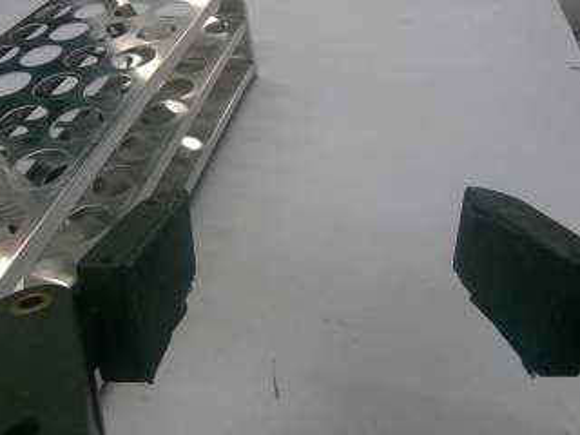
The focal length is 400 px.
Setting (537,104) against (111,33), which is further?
(537,104)

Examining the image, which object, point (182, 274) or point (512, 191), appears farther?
point (512, 191)

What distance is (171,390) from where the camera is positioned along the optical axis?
0.154 meters

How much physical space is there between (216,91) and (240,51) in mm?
36

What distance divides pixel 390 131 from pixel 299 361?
0.149 metres

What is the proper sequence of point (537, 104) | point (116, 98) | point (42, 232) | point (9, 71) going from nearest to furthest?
point (42, 232) → point (116, 98) → point (9, 71) → point (537, 104)

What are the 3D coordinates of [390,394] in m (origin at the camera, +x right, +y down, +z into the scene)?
(0.037, 0.066, 0.145)

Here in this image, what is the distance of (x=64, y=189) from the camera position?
4.86 inches

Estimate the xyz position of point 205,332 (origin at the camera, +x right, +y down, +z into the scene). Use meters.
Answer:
(-0.036, 0.049, 0.168)

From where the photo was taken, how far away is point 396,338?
159 mm

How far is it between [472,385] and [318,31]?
285 millimetres

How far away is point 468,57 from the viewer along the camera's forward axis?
0.282 metres

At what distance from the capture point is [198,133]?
0.227 metres

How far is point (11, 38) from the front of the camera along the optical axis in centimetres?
19.8

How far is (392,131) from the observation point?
0.239 metres

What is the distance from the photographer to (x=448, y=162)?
21.7 cm

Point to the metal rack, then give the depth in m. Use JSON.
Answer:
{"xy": [84, 116], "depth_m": 0.147}

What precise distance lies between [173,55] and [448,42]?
0.726ft
